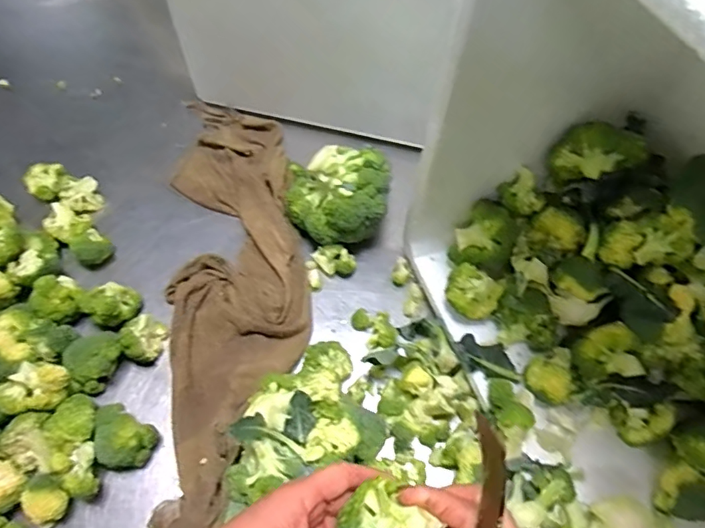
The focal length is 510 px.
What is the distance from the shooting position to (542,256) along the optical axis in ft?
1.710

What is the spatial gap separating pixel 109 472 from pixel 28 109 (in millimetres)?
534

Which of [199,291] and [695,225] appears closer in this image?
[695,225]

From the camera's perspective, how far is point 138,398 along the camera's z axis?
1.735ft

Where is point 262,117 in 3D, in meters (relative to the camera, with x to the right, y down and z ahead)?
(-0.128, -0.209, 0.724)

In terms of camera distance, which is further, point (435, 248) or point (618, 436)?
point (435, 248)

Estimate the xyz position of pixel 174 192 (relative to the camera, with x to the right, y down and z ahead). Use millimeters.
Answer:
(-236, -94, 673)

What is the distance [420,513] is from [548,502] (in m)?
0.212

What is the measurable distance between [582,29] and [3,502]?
2.137ft

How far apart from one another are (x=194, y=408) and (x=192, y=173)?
31.8 centimetres

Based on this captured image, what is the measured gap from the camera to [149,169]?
26.84 inches

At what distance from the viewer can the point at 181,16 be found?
0.642 meters

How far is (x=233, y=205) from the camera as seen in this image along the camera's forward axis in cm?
65.1

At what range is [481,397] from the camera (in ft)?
1.657

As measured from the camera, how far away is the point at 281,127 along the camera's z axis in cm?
71.8

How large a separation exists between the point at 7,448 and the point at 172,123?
0.448m

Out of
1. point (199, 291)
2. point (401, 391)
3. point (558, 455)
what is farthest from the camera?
point (199, 291)

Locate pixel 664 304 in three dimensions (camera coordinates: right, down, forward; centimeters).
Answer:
(26.3, 3.4, 43.0)

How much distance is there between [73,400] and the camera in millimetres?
480

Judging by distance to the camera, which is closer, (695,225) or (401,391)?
(695,225)

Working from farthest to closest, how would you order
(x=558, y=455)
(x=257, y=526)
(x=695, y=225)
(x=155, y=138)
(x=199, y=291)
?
(x=155, y=138) → (x=199, y=291) → (x=558, y=455) → (x=695, y=225) → (x=257, y=526)

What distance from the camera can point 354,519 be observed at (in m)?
0.291

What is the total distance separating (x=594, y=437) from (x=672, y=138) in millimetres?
301
